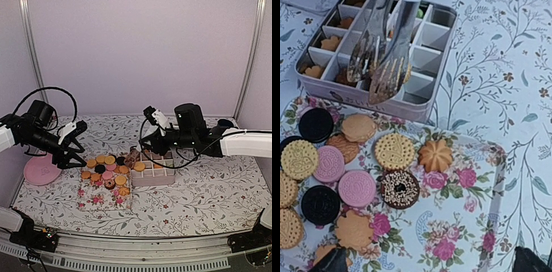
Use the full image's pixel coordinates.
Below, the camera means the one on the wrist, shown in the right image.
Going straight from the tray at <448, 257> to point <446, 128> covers 162mm.
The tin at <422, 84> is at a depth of 316mm.
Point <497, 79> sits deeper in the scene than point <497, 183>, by 68mm.
